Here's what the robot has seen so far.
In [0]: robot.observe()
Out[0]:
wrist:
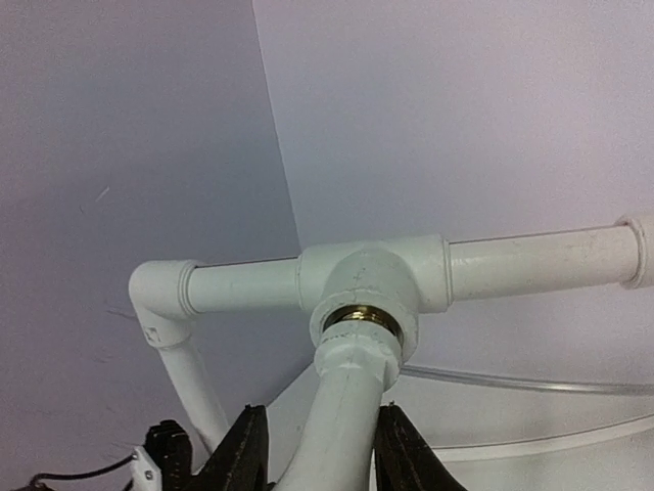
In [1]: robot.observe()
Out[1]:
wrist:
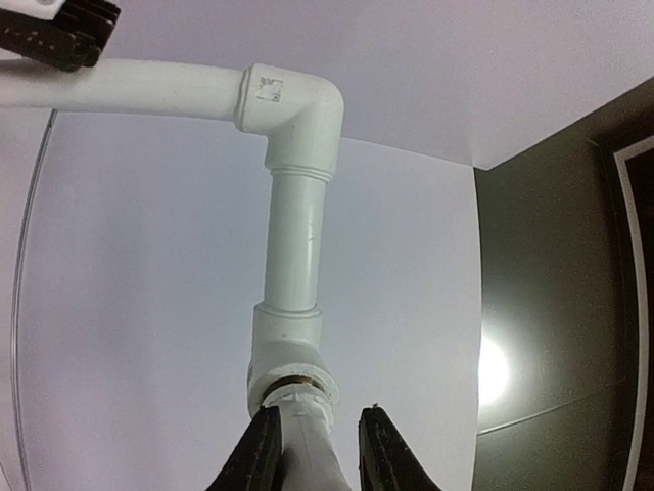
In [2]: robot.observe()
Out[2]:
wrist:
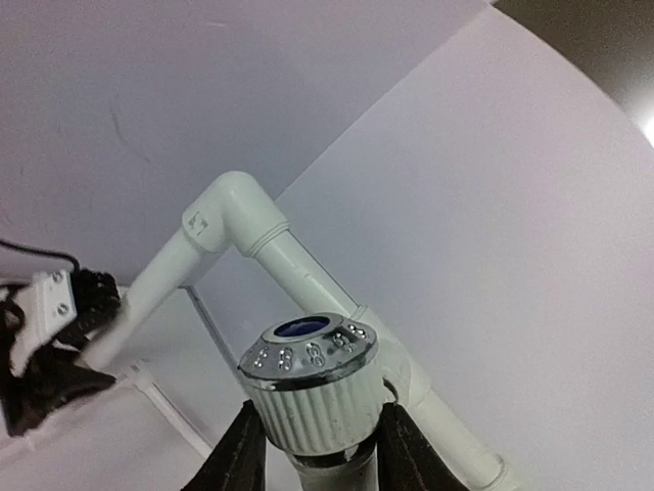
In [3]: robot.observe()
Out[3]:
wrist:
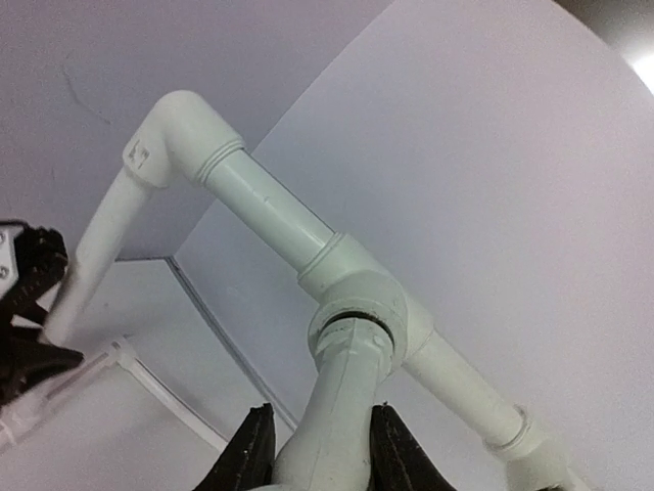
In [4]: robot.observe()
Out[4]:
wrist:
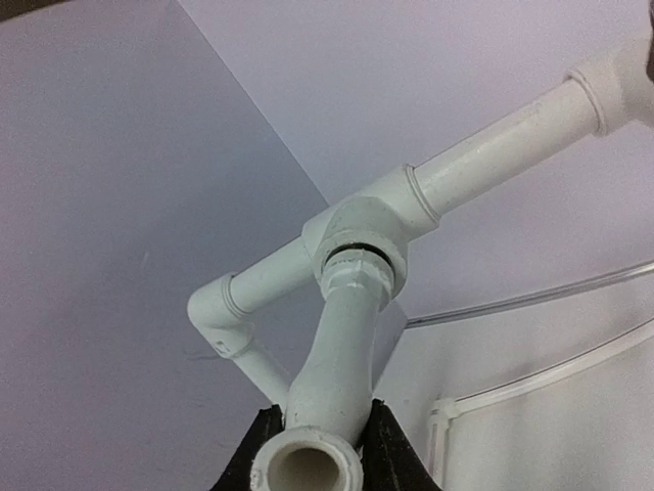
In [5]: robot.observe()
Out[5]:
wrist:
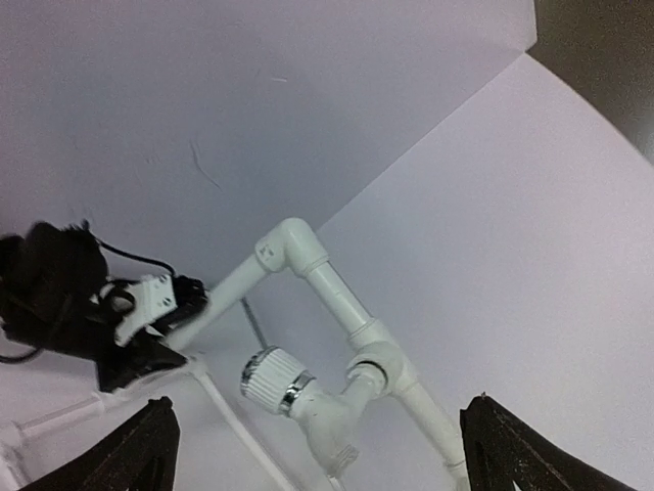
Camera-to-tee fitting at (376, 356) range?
Approximately 9.6 inches.

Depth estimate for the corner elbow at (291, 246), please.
Approximately 11.2 inches.

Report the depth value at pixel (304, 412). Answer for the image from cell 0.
Approximately 23.3 inches.

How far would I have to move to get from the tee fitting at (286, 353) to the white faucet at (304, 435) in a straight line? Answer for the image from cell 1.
Approximately 1.8 inches.

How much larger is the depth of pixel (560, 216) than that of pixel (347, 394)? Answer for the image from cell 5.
Approximately 13.8 inches.

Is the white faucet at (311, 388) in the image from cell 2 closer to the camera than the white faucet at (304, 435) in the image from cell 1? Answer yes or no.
Yes.

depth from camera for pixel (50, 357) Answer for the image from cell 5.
Approximately 14.9 inches.

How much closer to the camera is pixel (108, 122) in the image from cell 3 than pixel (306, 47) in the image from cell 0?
7.6 inches.

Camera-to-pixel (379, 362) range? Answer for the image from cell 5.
Approximately 9.5 inches.

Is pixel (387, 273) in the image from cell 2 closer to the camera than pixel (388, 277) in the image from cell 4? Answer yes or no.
No.

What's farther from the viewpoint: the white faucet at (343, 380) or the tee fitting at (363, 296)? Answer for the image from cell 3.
The tee fitting.

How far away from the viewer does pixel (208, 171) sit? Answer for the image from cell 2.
Approximately 20.8 inches.

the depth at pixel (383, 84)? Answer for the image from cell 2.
Approximately 24.1 inches.

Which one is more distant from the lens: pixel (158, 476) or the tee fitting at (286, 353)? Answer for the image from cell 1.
Pixel (158, 476).

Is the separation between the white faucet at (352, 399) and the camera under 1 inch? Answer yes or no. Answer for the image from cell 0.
No.

